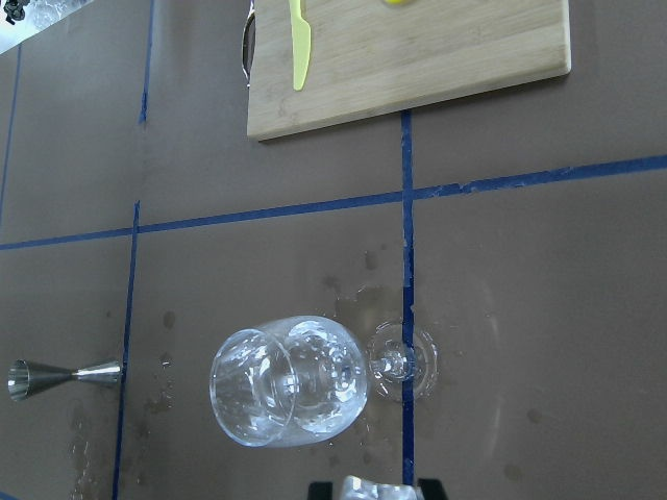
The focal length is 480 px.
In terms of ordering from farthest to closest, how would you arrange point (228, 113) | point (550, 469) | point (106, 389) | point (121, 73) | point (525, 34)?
point (121, 73)
point (106, 389)
point (228, 113)
point (525, 34)
point (550, 469)

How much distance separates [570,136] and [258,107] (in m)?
0.32

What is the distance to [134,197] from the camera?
0.66 metres

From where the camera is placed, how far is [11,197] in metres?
0.86

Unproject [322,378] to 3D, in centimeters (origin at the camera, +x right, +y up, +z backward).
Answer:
(-0.7, -7.3, -26.9)

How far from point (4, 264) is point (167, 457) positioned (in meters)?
0.52

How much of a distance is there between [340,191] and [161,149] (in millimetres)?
300

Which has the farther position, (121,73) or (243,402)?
(121,73)

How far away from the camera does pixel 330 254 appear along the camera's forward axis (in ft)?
1.58

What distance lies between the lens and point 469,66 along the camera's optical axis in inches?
16.20

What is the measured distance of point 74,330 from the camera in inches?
27.61

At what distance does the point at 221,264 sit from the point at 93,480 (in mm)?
351

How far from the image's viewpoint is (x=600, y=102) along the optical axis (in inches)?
14.48

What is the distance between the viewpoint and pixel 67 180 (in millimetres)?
765

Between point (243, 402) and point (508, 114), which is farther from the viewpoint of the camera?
point (508, 114)

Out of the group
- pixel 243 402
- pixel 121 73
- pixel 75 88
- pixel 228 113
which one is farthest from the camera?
pixel 75 88

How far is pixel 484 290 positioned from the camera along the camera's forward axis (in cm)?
39.6

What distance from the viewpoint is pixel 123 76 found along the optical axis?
2.356 ft

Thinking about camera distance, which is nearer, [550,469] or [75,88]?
[550,469]

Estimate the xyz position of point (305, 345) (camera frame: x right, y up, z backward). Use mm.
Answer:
(-16, -53, -265)

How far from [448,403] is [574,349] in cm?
10.8

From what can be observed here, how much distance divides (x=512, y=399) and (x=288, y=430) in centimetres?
20.2

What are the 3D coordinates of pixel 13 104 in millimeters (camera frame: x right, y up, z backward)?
(-608, 272, -907)
